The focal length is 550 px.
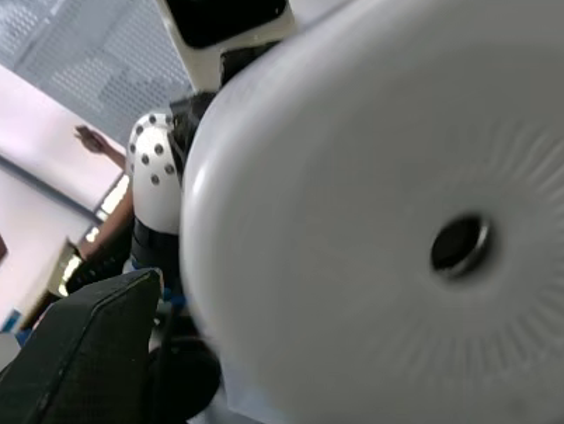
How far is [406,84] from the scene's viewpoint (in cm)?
5.7

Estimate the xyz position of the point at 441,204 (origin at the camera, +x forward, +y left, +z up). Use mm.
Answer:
(63, -19, 1)

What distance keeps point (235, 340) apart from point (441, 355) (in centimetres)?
2.6

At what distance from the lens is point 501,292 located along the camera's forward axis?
2.70 inches

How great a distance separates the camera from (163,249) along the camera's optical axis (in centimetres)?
31.9

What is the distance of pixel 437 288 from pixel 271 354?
0.022 metres

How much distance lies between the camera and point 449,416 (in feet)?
0.221

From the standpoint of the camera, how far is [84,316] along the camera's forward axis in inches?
2.93

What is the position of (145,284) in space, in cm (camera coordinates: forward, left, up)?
(9.7, 2.4, -1.3)

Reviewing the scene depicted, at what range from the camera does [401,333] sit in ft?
0.215

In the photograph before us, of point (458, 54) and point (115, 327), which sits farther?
point (115, 327)

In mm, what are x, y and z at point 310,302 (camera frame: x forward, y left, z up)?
(61, -3, -10)

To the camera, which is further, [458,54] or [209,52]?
[209,52]

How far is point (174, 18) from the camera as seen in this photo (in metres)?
0.196

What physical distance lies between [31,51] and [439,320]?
1580mm

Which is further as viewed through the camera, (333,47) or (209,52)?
(209,52)

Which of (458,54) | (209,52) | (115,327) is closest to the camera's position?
(458,54)

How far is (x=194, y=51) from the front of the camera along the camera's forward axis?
0.202 meters

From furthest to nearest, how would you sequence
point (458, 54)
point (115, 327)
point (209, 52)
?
point (209, 52) → point (115, 327) → point (458, 54)

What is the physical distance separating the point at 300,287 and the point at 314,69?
24mm

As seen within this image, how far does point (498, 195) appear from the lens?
0.064 m

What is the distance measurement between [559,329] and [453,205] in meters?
0.022

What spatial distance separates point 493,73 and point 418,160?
0.039ft
